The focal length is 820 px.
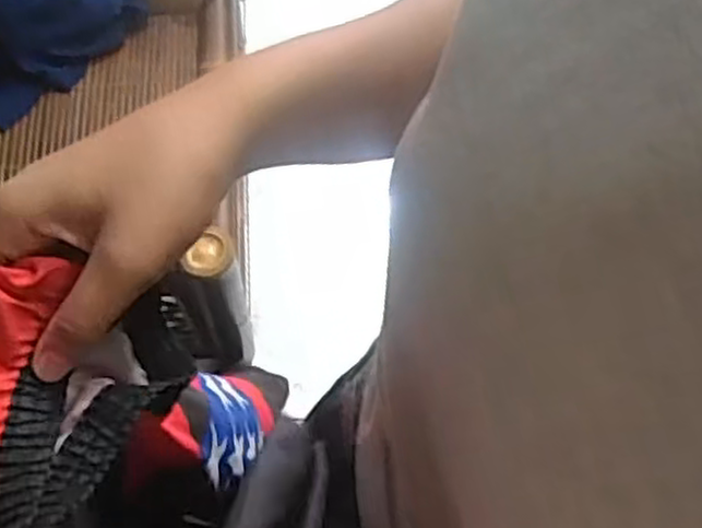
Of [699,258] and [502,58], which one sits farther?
[502,58]

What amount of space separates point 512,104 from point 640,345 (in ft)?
0.243

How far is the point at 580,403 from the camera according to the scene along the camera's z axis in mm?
204

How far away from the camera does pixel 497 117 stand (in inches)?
8.99

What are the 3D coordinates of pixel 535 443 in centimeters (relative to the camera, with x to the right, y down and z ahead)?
(4.7, 4.6, 21.6)

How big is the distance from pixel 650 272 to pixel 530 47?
0.073m

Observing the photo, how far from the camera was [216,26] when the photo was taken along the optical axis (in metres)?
1.270

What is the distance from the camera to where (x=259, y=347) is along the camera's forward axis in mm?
1488

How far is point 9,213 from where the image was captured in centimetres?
27.5

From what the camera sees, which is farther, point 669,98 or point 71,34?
point 71,34

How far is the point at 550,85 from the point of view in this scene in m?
0.213

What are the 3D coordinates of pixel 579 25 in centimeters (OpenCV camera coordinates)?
(5.7, -6.0, 20.8)

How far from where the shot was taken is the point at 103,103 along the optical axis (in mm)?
1192

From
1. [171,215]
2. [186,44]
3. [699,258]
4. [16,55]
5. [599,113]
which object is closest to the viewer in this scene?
[699,258]

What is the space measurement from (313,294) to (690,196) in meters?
1.017

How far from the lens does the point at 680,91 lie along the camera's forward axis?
0.590 feet

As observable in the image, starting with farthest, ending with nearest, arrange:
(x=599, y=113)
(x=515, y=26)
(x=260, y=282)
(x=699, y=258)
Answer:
(x=260, y=282)
(x=515, y=26)
(x=599, y=113)
(x=699, y=258)

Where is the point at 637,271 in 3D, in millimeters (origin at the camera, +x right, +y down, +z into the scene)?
(63, 1, 186)

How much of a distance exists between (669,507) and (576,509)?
0.086 ft

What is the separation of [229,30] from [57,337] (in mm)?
1094

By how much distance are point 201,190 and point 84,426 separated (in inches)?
3.61

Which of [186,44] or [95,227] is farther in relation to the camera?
[186,44]

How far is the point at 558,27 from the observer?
21.4cm
